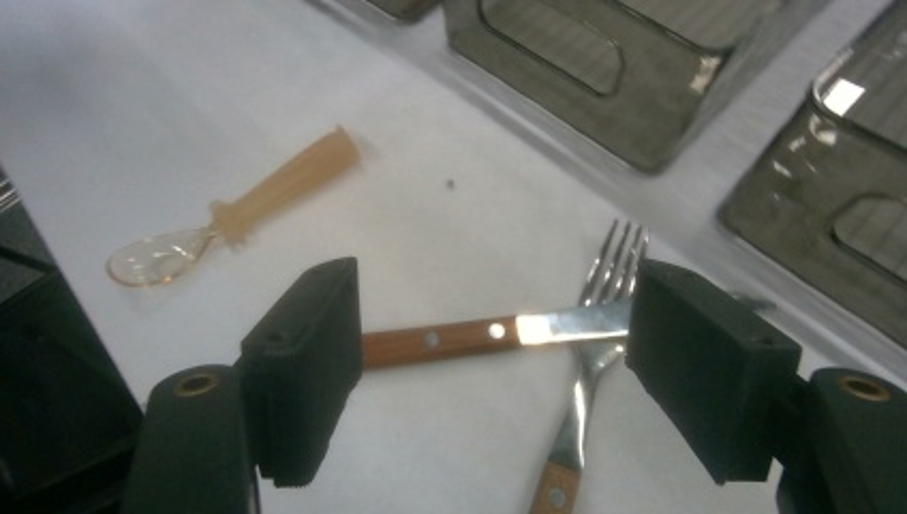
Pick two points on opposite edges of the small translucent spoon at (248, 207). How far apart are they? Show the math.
True size ≈ 13.6 cm
Endpoints: (115, 282), (356, 147)
Apparent size = √((356 − 115)² + (282 − 147)²) = 276 px
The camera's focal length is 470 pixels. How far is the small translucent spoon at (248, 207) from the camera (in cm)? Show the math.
Distance from the camera = focal length × true size ÷ apparent size = 470 × 13.6 ÷ 276 = 23.2 cm
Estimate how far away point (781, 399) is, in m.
0.07
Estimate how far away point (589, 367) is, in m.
0.19
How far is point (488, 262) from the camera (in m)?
0.22
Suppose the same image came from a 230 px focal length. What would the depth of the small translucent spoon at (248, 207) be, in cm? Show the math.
Distance from the camera = focal length × true size ÷ apparent size = 230 × 13.6 ÷ 276 = 11.3 cm
